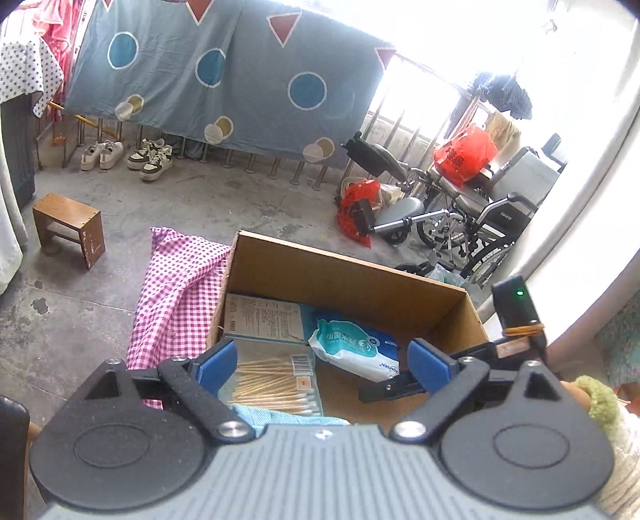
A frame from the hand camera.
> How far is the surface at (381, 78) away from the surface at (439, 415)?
171.9 cm
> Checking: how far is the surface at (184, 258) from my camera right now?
42.2 cm
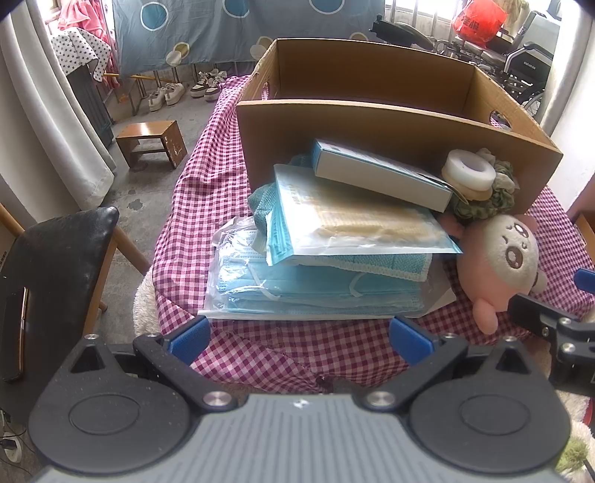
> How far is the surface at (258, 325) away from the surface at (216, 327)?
3.8 cm
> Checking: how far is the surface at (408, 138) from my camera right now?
23.0 cm
